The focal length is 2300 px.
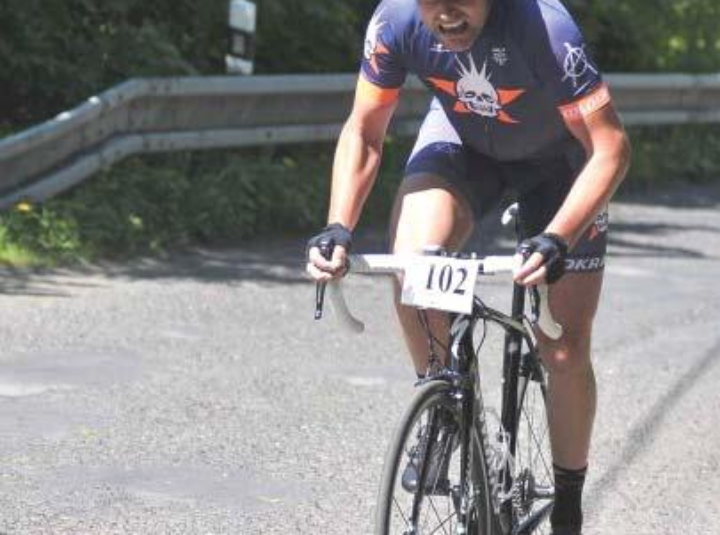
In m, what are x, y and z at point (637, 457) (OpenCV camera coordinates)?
(0.99, 0.68, 8.15)

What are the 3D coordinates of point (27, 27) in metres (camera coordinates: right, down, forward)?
(-2.06, -1.49, 14.33)

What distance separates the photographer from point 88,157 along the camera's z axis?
1323 cm

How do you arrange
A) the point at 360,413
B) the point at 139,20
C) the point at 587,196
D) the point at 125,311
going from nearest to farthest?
the point at 587,196, the point at 360,413, the point at 125,311, the point at 139,20

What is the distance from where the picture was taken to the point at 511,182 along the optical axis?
5784mm

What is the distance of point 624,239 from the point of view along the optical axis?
47.8ft

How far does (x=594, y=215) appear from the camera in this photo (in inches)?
212

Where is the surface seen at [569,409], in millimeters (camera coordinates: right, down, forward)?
(541, 367, 5922)

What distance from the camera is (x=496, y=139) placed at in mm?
5603

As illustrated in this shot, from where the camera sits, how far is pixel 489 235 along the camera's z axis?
46.1 ft

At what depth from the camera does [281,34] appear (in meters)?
16.7

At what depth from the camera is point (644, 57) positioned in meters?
21.6

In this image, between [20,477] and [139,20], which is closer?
[20,477]

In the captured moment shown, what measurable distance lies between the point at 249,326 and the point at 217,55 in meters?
6.14

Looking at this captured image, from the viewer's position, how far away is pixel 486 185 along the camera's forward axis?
5714 millimetres

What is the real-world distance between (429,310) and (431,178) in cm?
35

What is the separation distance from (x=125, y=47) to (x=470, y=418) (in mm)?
9848

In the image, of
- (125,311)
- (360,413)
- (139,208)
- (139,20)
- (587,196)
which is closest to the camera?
(587,196)

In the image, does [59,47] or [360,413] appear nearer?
[360,413]

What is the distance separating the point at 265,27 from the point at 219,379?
7652mm

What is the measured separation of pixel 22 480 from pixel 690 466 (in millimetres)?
2382

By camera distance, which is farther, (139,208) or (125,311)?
(139,208)

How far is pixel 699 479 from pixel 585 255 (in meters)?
2.37
